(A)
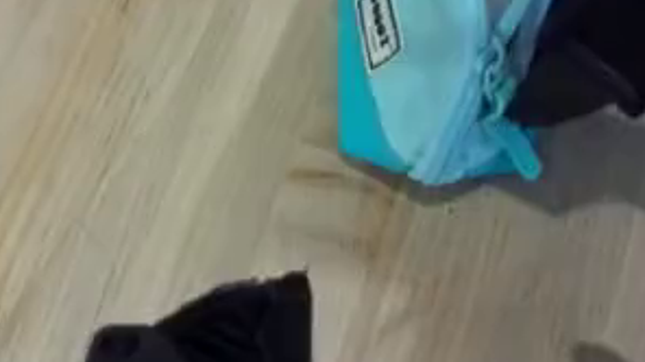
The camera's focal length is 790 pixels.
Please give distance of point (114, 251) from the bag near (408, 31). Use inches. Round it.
6 in

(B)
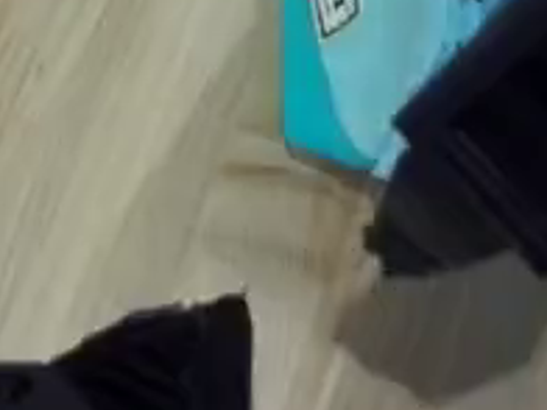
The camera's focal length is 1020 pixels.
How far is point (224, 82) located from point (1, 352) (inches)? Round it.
4 in

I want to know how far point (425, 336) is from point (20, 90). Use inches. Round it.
6 in

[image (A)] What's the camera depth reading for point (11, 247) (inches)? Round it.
13 in

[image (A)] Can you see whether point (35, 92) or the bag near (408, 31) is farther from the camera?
point (35, 92)

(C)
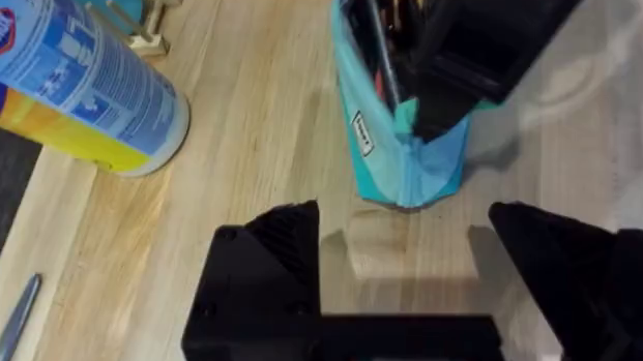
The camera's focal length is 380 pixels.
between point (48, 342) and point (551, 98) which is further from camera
point (48, 342)

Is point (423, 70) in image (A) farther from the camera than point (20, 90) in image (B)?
nope

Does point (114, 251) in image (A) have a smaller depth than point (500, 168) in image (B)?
nope

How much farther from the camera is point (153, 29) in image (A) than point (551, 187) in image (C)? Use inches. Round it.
3 in

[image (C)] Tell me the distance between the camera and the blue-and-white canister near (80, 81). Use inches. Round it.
10 in

